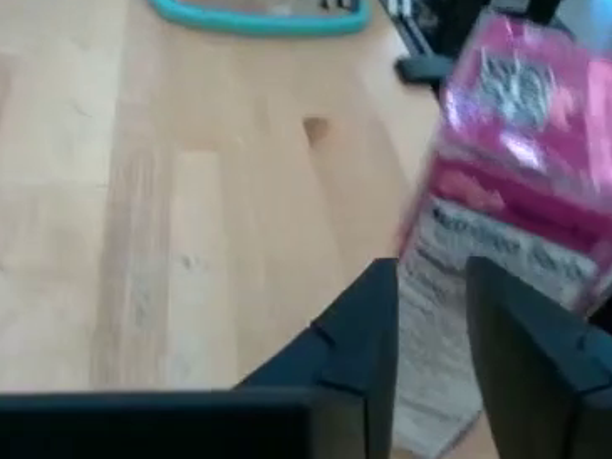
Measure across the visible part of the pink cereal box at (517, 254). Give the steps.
Actual span ≈ 4.4 cm
Endpoints: (405, 220), (609, 282)
Span in the image = √((609 − 405)² + (282 − 220)²) = 213 px
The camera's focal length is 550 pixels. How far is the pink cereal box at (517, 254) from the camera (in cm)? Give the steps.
Depth = focal length × actual span ÷ span in the image = 550 × 4.4 ÷ 213 = 11.4 cm
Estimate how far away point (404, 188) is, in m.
0.275
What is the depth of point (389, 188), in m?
0.272
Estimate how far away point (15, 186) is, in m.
0.218
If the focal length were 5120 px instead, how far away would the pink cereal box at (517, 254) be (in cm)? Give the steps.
Depth = focal length × actual span ÷ span in the image = 5120 × 4.4 ÷ 213 = 105.8 cm
